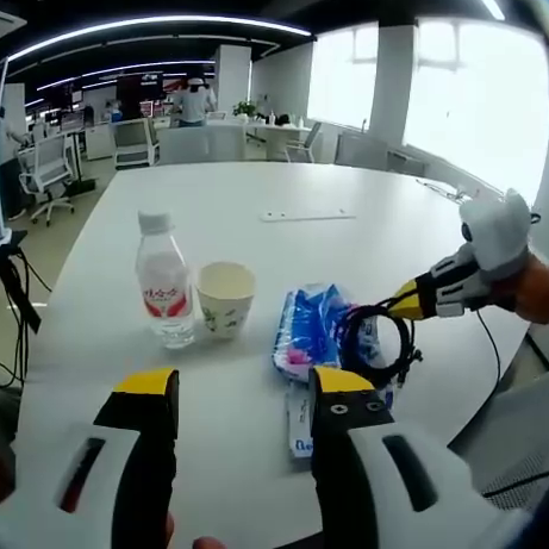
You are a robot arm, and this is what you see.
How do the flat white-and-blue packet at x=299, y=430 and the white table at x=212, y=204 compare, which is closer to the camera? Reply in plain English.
Between the flat white-and-blue packet at x=299, y=430 and the white table at x=212, y=204, the one that comes first in depth is the flat white-and-blue packet.
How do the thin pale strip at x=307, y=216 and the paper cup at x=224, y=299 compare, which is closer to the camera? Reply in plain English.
Between the thin pale strip at x=307, y=216 and the paper cup at x=224, y=299, the one that comes first in depth is the paper cup.
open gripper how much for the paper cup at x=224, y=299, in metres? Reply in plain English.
From the image, the width of the paper cup at x=224, y=299 is estimated at 0.062 m.
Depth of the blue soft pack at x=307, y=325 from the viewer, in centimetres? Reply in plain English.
The blue soft pack at x=307, y=325 has a depth from the camera of 30.2 cm.
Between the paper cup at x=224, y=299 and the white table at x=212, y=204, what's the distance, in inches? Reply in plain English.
The Euclidean distance from the paper cup at x=224, y=299 to the white table at x=212, y=204 measures 17.9 in.
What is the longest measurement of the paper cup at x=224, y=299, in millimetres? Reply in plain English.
The estimate for the length of the paper cup at x=224, y=299 is 96 mm.
